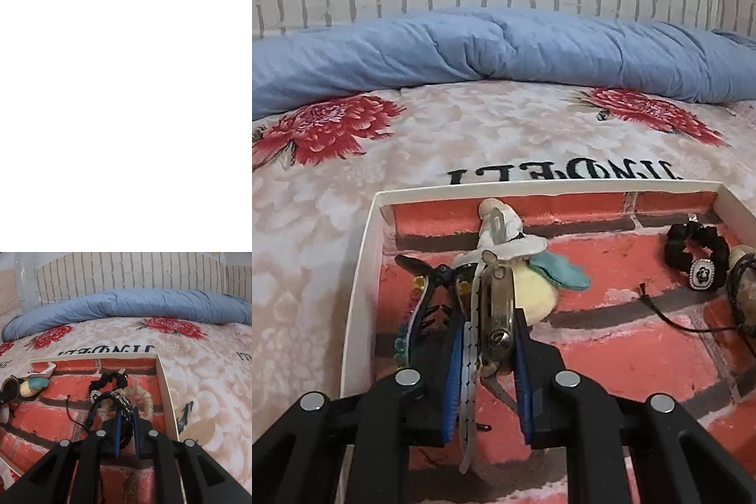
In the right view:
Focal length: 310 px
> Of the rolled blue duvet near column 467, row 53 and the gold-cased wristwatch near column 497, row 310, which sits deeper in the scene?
rolled blue duvet
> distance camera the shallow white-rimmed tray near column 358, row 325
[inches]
5
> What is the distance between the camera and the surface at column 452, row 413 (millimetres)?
71
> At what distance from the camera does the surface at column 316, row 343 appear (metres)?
0.15
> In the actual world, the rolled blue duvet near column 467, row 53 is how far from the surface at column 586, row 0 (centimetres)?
66
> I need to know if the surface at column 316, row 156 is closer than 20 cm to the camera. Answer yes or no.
no
